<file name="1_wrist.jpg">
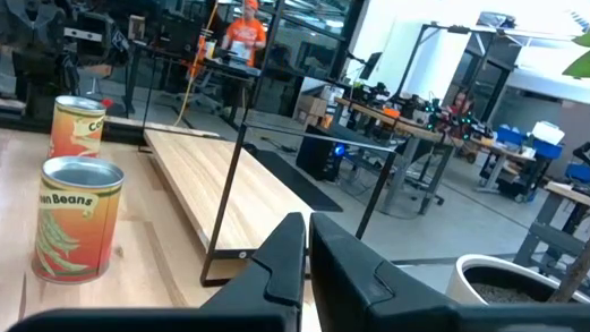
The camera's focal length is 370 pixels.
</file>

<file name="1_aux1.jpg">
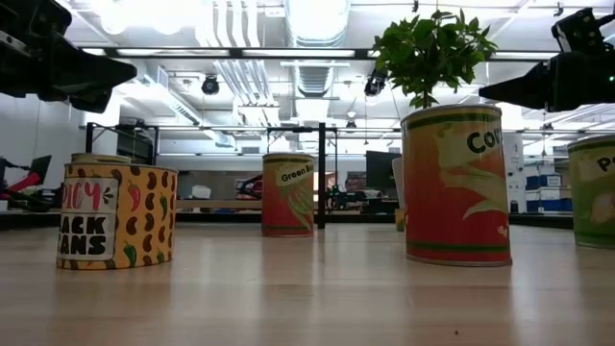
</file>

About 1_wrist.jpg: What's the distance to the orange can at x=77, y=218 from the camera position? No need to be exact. About 1 foot.
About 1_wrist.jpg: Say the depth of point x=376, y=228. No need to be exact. About 10 feet.
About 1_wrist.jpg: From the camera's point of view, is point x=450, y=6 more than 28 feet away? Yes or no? No.
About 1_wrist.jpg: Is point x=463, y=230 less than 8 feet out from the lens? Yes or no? No.
